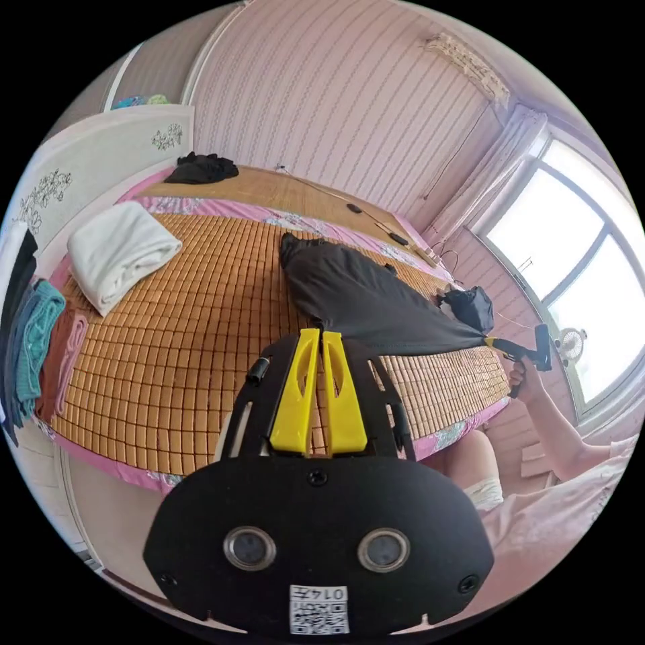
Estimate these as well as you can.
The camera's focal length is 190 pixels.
the surface at [275, 308] depth estimate: 48.7 cm
the surface at [435, 213] depth estimate: 176.5 cm
the surface at [350, 394] depth estimate: 7.9 cm
the surface at [407, 273] depth estimate: 95.7 cm
the surface at [227, 398] depth estimate: 32.0 cm
the surface at [199, 300] depth estimate: 41.2 cm
